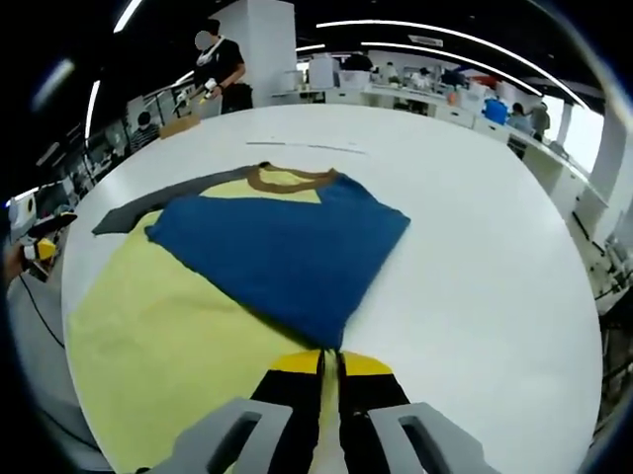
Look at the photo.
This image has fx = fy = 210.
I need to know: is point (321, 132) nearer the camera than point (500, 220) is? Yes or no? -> No.
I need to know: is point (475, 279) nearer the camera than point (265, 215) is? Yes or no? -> Yes.
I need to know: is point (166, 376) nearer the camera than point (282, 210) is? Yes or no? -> Yes.
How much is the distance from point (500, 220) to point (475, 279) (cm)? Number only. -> 13.5
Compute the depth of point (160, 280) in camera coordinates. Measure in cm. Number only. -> 16.4
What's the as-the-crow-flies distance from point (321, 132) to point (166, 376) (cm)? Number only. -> 51.6
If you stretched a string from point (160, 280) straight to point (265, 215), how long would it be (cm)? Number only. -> 13.4
